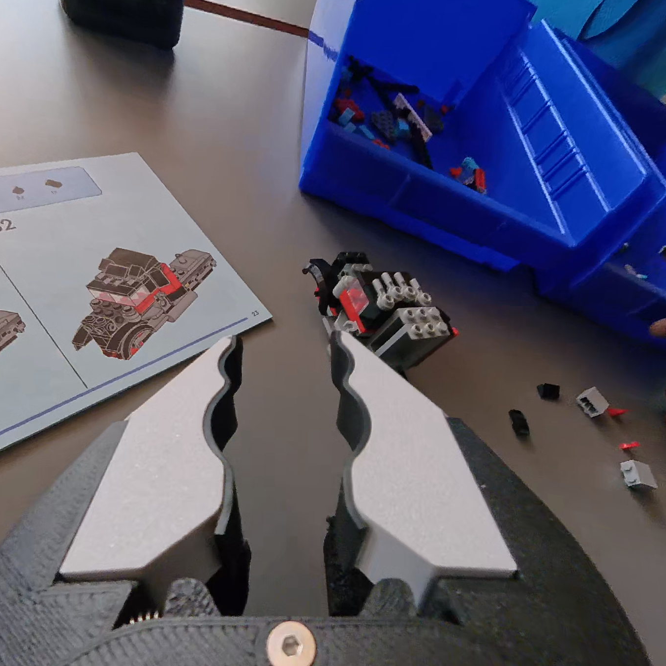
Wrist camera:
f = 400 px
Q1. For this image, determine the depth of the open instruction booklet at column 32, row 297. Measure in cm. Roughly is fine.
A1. 15 cm

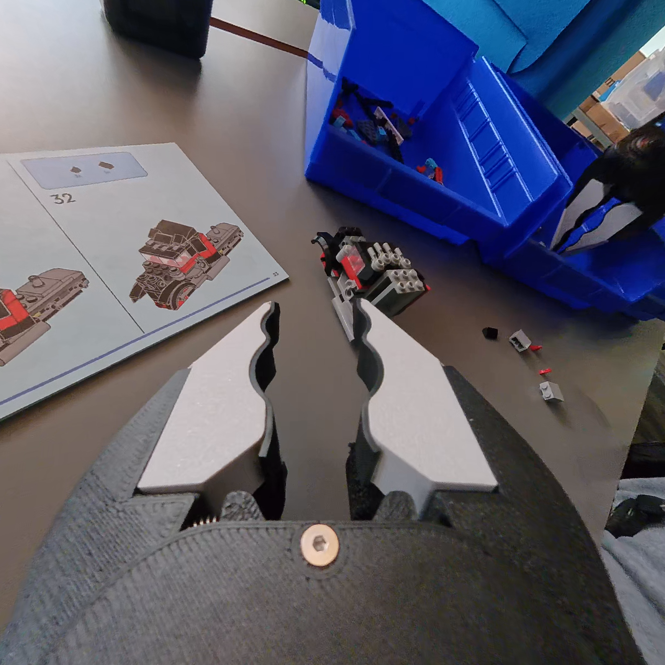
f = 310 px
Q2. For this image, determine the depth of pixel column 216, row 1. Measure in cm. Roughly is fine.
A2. 35 cm

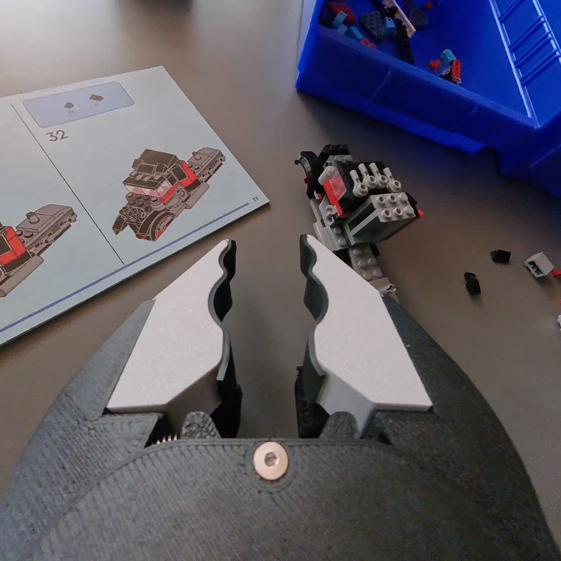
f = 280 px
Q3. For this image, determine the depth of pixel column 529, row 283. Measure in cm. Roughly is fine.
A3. 25 cm

